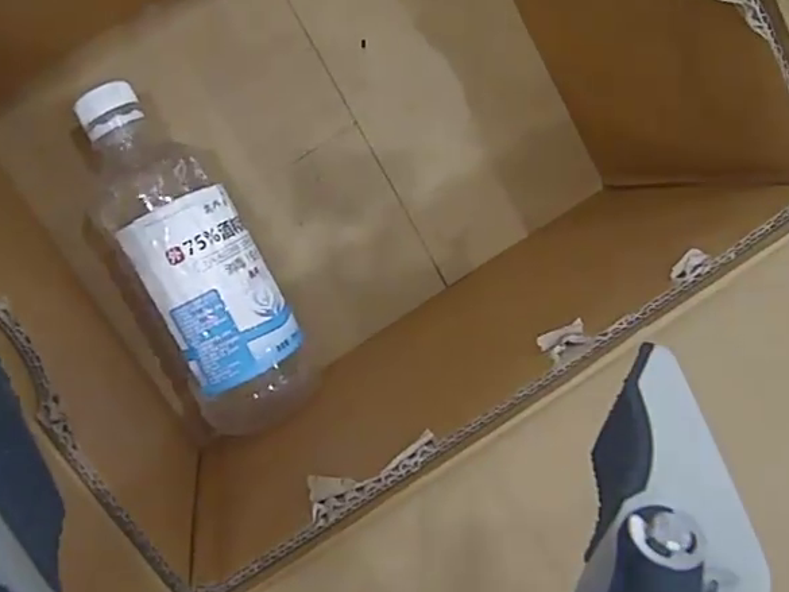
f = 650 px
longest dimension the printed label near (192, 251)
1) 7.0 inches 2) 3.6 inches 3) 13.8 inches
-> 2
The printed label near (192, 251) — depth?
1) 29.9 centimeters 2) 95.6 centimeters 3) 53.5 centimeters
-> 1
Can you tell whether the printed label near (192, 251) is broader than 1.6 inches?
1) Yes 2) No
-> 1
